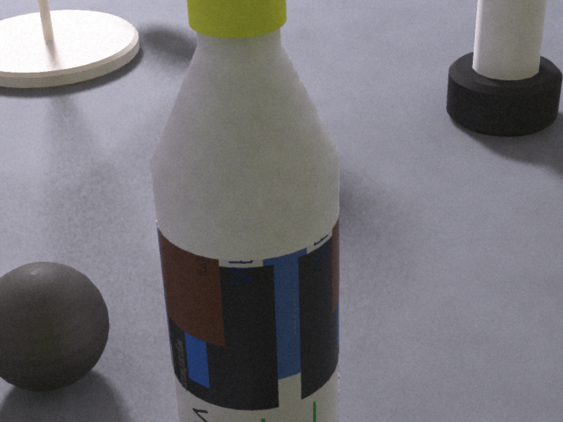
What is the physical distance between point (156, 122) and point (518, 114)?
242mm

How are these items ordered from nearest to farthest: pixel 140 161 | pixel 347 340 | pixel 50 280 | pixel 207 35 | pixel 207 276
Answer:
pixel 207 35 → pixel 207 276 → pixel 50 280 → pixel 347 340 → pixel 140 161

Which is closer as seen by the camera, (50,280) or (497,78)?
(50,280)

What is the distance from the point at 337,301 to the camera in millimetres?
343

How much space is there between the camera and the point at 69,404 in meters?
0.43

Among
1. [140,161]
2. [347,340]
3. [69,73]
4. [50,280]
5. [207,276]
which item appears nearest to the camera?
[207,276]

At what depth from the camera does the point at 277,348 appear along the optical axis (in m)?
0.33

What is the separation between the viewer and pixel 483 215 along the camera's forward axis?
55.2 cm

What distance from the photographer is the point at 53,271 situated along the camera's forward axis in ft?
1.37

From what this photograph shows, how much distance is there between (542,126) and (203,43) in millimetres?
392

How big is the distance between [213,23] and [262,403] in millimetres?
133

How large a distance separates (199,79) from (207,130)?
0.02m

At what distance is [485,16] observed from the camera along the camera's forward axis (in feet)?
2.02

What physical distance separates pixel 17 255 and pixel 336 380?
239 millimetres

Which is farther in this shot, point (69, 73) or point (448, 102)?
point (69, 73)

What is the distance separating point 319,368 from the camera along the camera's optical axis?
1.122ft

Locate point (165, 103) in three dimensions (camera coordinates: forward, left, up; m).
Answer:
(0.695, 0.083, 0.077)

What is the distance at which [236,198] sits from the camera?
0.969ft

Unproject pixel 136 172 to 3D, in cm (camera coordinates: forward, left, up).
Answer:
(60.7, 9.0, 2.4)

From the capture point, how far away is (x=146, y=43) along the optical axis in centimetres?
79.6

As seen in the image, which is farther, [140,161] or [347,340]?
[140,161]

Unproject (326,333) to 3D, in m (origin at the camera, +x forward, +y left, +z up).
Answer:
(0.339, -0.016, -0.043)

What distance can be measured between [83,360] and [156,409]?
39mm
